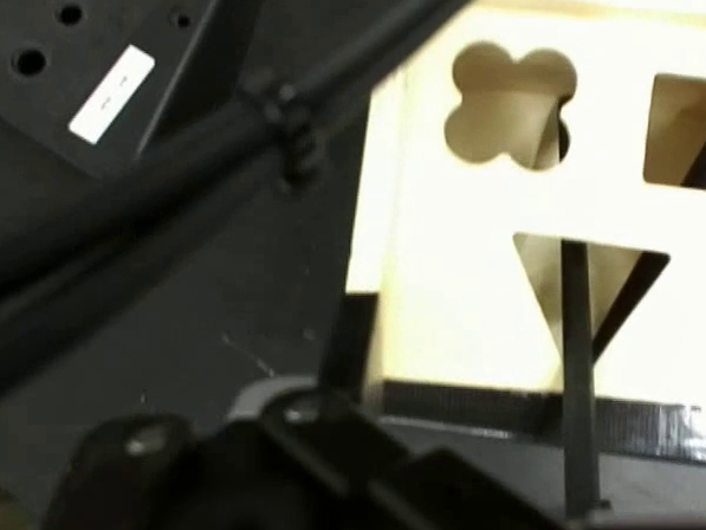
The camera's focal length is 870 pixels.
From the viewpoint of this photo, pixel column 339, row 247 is 15.4 in away.
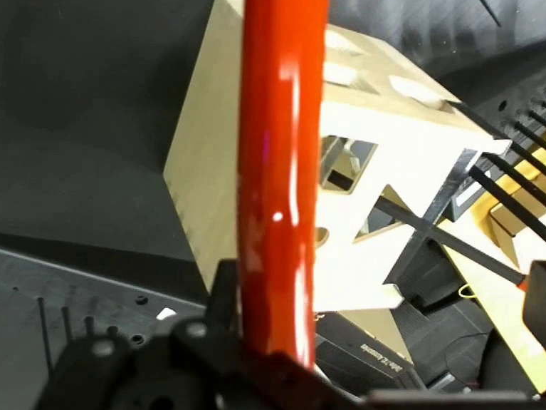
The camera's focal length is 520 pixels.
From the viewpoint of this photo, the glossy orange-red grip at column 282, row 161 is 4.3 in away.
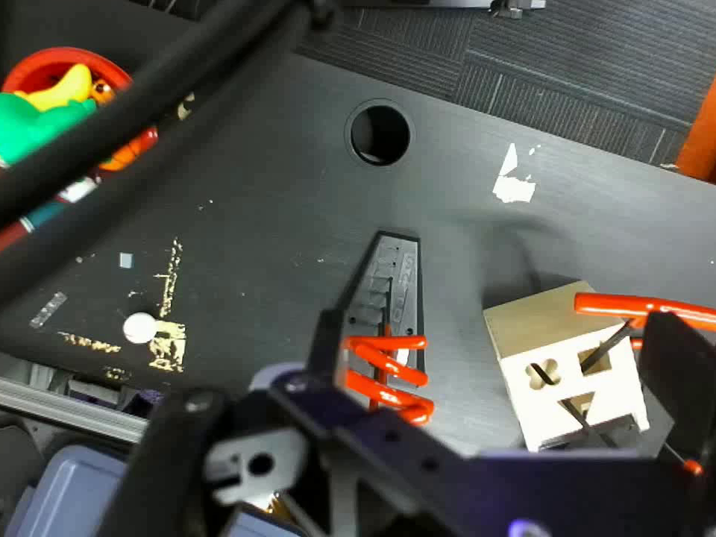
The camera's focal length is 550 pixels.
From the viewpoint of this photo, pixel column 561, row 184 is 26.5 in away.
